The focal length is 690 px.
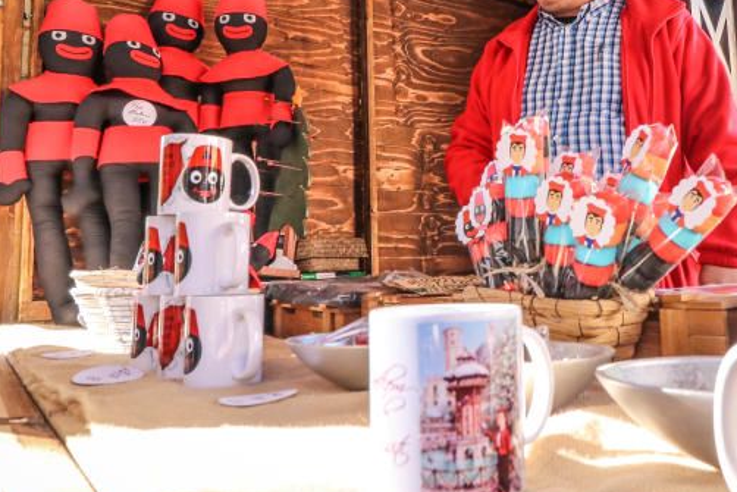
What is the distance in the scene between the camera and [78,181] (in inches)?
79.1

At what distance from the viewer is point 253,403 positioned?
0.68m

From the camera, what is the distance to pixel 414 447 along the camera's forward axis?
38cm

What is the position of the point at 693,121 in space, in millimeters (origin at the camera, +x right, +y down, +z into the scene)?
(832, -319, 1630)

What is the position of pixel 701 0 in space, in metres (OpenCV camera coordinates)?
(1.38, -1.02, 2.60)

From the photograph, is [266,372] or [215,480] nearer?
[215,480]

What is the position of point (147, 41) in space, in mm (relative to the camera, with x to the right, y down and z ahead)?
(-614, -592, 2095)

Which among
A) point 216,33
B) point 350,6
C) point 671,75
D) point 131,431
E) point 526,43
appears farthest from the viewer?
point 350,6

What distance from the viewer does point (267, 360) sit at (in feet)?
3.23

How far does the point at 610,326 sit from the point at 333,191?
2.11 metres

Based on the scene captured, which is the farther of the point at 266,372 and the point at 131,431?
the point at 266,372

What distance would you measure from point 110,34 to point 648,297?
1.84 meters

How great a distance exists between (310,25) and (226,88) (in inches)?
25.6

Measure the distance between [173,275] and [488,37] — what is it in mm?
2604

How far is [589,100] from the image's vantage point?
68.8 inches

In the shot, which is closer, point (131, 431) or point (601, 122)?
point (131, 431)

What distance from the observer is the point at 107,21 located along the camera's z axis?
229 centimetres

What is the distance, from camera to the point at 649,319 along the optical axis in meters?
0.72

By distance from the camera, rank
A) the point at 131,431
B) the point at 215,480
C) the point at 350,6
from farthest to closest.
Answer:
1. the point at 350,6
2. the point at 131,431
3. the point at 215,480

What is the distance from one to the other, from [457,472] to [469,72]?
2.91 metres

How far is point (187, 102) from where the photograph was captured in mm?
2199

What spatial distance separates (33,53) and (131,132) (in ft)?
1.56

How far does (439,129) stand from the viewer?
301 cm
